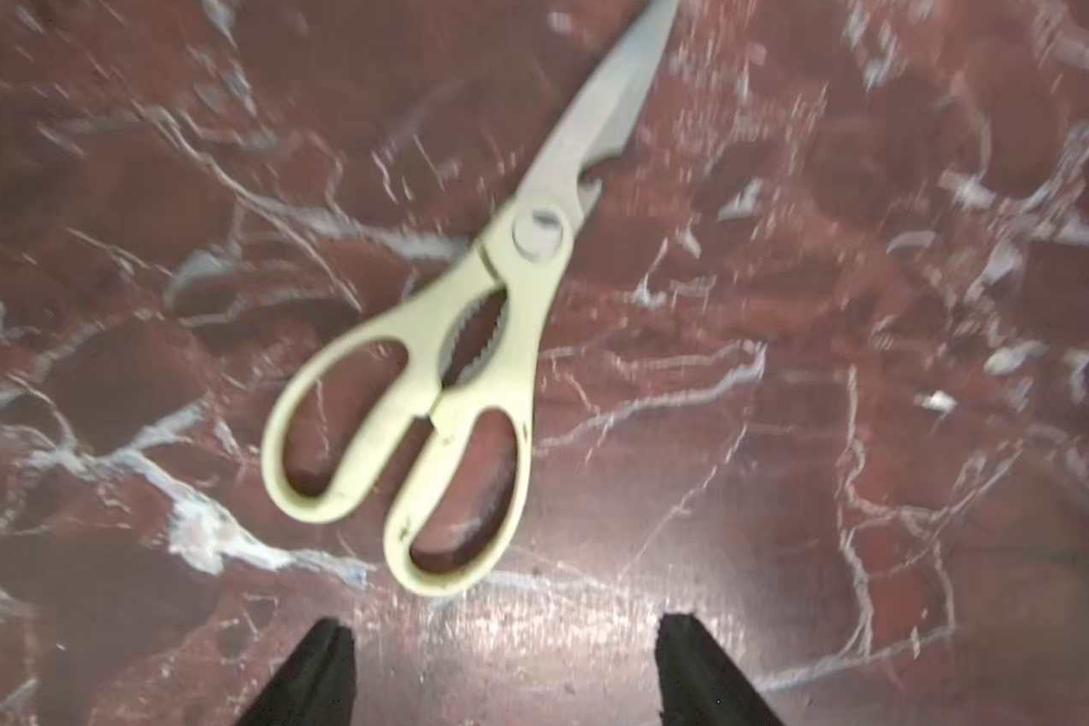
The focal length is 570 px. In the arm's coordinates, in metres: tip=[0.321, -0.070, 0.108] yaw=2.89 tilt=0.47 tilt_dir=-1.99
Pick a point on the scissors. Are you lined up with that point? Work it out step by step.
Scissors: pixel (514, 260)
Spot straight below the gripper: (481, 476)
Gap right in the picture ≈ 0.010 m
Gap up in the picture ≈ 0.067 m
Picture right, in the arm's axes = (cos(yaw), sin(yaw)) = (cos(2.89), sin(2.89)) = (-0.969, 0.249)
Picture up, in the arm's axes = (-sin(yaw), cos(yaw)) = (-0.249, -0.969)
Move = gap right × picture right + gap up × picture up = 0.010 × (-0.969, 0.249) + 0.067 × (-0.249, -0.969) = (-0.026, -0.062) m
New position = tip + move = (0.321, -0.070) + (-0.026, -0.062) = (0.295, -0.132) m
Distance to move = √((-0.026)² + (-0.062)²) = 0.067 m
Lined up (within 0.02 m)? 0.067 ≥ 0.02, so no
